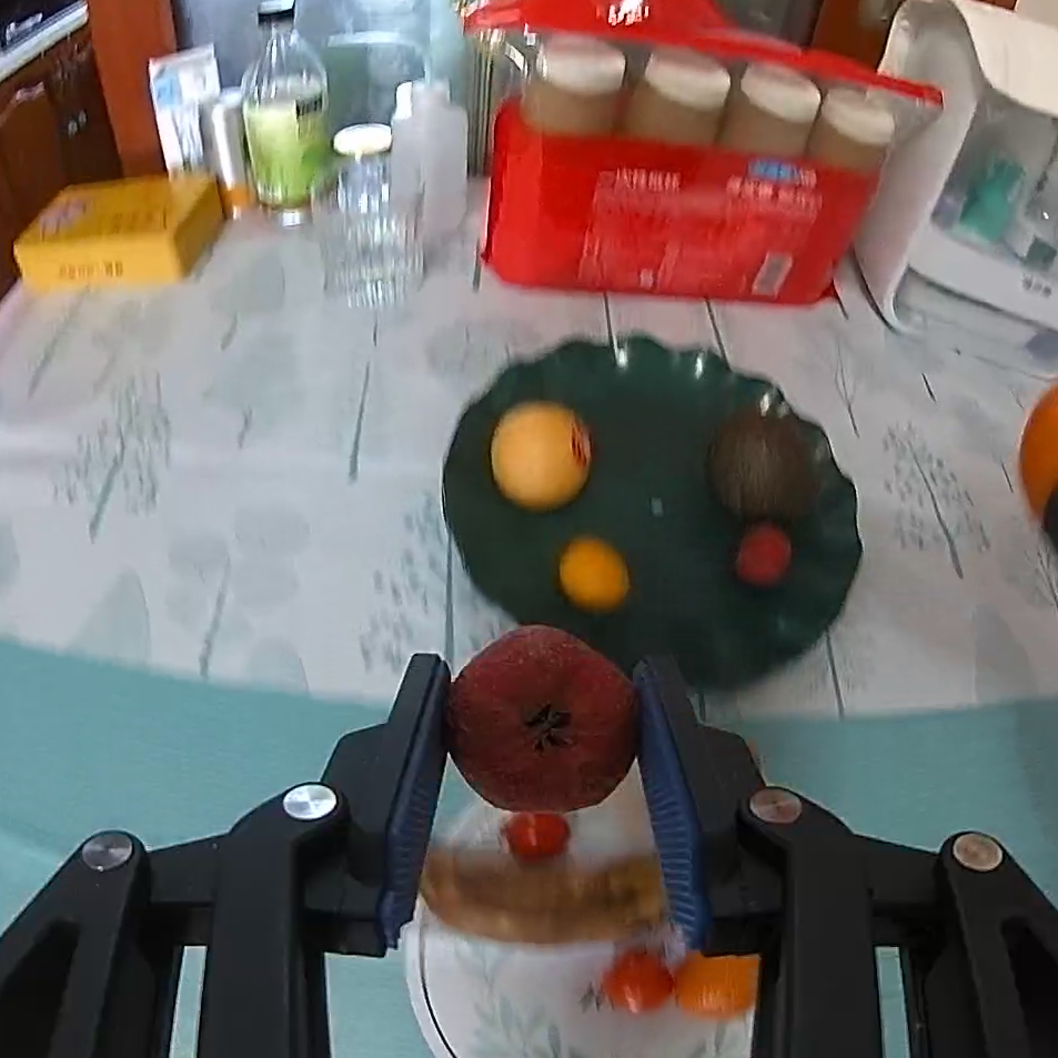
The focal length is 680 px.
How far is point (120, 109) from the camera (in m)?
0.51
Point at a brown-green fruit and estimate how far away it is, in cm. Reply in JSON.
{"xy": [763, 462], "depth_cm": 35.4}
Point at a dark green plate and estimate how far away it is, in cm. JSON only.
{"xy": [646, 640], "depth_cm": 34.0}
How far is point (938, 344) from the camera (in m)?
0.52
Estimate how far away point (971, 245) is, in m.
0.42
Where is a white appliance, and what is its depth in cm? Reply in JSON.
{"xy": [1025, 194], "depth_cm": 41.7}
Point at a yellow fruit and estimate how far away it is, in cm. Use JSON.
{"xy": [541, 453], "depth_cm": 35.3}
